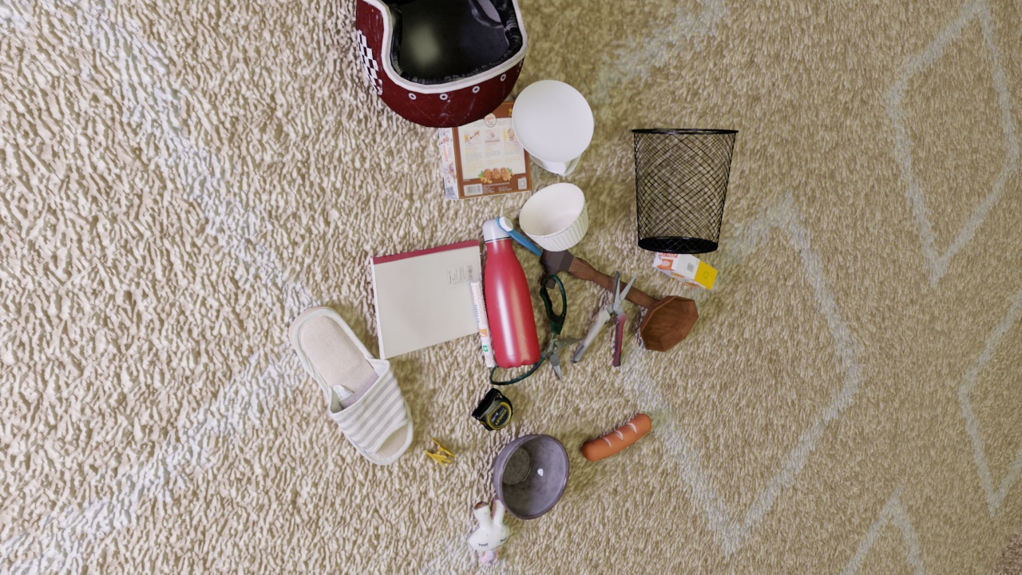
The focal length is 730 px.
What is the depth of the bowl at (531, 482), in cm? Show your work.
Edge pixels: (531, 434), (531, 519)
Actual size across the view ~ 14.4 cm
Size in pixels = 519 - 434 = 85 px
Distance from the camera = focal length * actual size / size in pixels = 730 * 14.4 / 85 = 123.7 cm
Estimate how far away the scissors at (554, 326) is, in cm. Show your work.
Edge pixels: (557, 274), (495, 385)
Actual size across the view ~ 21.7 cm
Size in pixels = sqrt((557 - 495)**2 + (385 - 274)**2) = 127 px
Distance from the camera = focal length * actual size / size in pixels = 730 * 21.7 / 127 = 124.7 cm
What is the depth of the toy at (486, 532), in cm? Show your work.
Edge pixels: (494, 499), (484, 565)
Actual size across the view ~ 11.4 cm
Size in pixels = sqrt((494 - 484)**2 + (565 - 499)**2) = 67 px
Distance from the camera = focal length * actual size / size in pixels = 730 * 11.4 / 67 = 124.2 cm
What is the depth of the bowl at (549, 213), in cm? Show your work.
Edge pixels: (518, 216), (588, 217)
Actual size across the view ~ 11.6 cm
Size in pixels = sqrt((588 - 518)**2 + (217 - 216)**2) = 70 px
Distance from the camera = focal length * actual size / size in pixels = 730 * 11.6 / 70 = 121.0 cm
